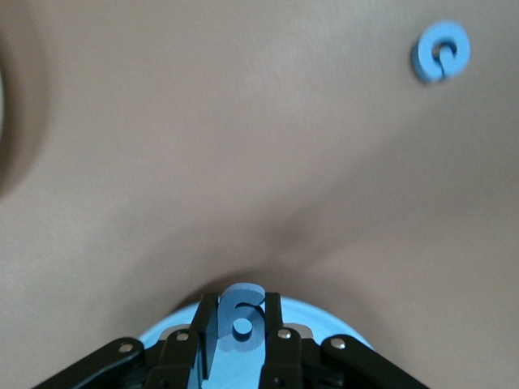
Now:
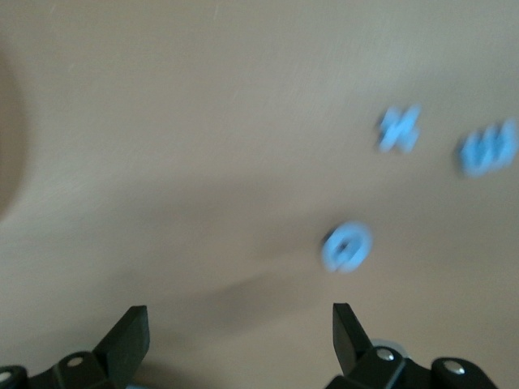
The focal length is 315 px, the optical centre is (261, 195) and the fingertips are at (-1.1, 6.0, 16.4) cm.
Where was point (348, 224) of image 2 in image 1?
[431, 30]
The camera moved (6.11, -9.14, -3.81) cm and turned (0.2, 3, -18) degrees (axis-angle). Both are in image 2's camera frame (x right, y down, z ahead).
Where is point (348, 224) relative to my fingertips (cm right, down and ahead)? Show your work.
Same point in image 1: (431, 30)
Lens distortion: small
Without the rotation = (431, 30) rotated by (-0.2, -3, 18) degrees = (451, 92)
Disparity in y = 92 - 224 = -132 px
Pixels from centre = 92 - 195 = -103 px
Depth = (focal length · move down - pixels from centre · move ahead) / disparity = (315 · (-9.14) - (-103) · (-3.81)) / (-132) = (-2879.1 - 392.43) / (-132) = -3271.53 / (-132) = 24.8 cm
Right of the camera = (x - centre x) · depth / focal length = (348 - 261) · 24.8 / 315 = 6.8 cm
Down from the camera = (y - centre y) · depth / focal length = (224 - 195) · 24.8 / 315 = 2.3 cm
From the fingertips = (right, down, depth) - fingertips = (6.8, 2.3, 24.8) - (-1.1, 6.0, 16.4) = (7.9, -3.7, 8.4) cm
Between the fingers? no
